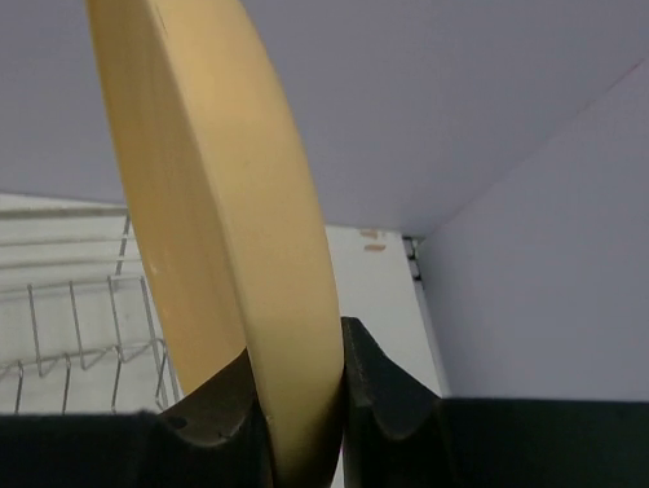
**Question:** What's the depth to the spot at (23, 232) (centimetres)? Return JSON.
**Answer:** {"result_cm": 43.7}

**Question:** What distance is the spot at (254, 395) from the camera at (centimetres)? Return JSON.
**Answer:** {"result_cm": 8.6}

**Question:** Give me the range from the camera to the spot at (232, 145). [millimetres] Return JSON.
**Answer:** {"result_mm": 79}

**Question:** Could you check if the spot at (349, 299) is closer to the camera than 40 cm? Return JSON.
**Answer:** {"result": false}

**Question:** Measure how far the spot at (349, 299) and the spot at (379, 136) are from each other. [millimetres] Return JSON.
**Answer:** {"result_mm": 185}

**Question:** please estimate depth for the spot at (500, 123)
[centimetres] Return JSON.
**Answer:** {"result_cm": 49.7}

